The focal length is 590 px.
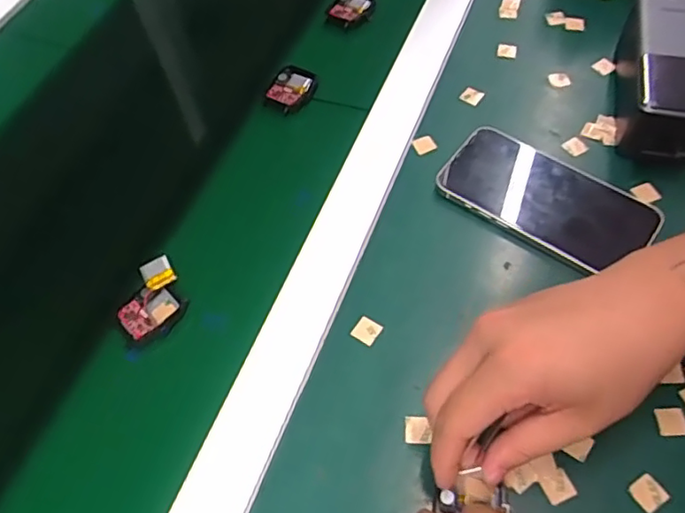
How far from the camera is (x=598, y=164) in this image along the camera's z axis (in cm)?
43.4

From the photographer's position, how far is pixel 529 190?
0.416 metres

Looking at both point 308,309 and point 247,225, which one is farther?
point 308,309

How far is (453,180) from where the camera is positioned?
426 mm

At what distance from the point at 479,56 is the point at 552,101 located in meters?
0.075

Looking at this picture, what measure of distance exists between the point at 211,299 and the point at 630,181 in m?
0.364

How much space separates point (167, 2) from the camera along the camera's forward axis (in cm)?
82.5

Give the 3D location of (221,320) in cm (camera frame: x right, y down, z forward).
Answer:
(-11.3, 6.0, 55.0)

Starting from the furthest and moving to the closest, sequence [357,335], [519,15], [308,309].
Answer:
[308,309], [519,15], [357,335]

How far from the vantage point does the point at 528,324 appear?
0.276 meters

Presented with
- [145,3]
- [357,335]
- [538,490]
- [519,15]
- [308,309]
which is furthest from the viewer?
[145,3]

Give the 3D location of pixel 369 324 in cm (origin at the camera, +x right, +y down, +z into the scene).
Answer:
(1.7, 4.4, 37.7)

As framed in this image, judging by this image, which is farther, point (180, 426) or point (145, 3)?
point (145, 3)

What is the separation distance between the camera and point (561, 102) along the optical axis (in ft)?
1.563

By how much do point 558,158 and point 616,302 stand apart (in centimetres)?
17.8

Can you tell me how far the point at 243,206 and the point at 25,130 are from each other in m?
0.251

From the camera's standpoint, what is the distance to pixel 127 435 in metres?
0.513

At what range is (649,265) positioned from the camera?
0.985 feet

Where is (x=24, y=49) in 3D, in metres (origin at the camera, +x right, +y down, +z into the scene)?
(-0.309, -0.201, 0.568)

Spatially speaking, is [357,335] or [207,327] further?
[207,327]

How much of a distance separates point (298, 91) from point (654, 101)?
269 mm

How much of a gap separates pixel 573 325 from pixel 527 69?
29.7 centimetres

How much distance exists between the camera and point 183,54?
0.876 meters
